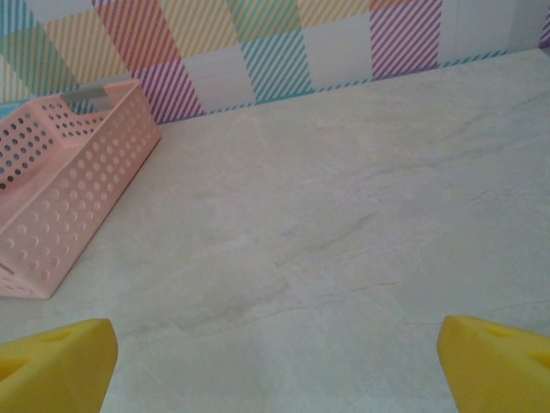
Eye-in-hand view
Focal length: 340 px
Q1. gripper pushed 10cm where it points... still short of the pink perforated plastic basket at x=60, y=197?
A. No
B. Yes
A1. B

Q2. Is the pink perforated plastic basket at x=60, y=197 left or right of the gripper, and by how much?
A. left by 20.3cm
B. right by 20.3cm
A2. A

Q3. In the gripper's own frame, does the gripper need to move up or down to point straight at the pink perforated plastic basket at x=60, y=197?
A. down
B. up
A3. A

